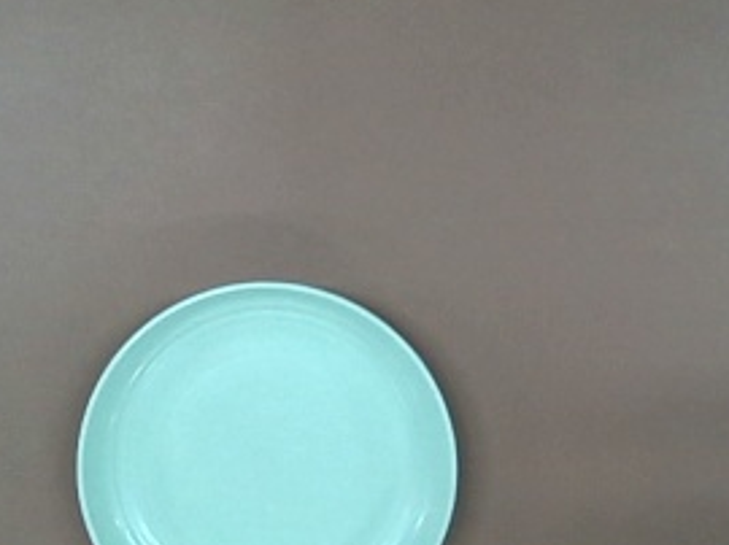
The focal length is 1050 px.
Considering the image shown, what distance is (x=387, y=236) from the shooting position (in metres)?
0.564

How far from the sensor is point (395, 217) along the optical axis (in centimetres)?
56.4

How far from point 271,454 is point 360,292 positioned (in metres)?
0.100

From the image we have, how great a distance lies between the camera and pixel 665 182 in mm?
562

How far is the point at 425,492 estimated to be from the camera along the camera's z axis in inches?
21.88

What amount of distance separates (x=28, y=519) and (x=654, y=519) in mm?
345

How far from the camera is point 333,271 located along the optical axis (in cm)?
56.5

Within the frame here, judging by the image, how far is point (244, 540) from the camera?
0.568m

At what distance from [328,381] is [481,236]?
11.4cm

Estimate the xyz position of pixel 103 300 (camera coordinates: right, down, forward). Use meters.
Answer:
(-0.141, 0.016, 0.568)

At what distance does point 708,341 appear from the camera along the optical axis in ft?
1.857

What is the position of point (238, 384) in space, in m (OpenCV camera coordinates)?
(-0.067, 0.060, 0.563)

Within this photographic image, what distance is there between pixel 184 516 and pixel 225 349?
3.73 inches

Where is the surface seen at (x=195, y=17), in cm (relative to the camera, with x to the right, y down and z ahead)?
(-9.0, -13.6, 56.0)

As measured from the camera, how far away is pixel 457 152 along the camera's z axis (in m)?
0.562

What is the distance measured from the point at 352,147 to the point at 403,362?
11.9 cm

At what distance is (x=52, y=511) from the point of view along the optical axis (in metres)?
0.574

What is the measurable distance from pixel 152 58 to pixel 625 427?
0.324 m
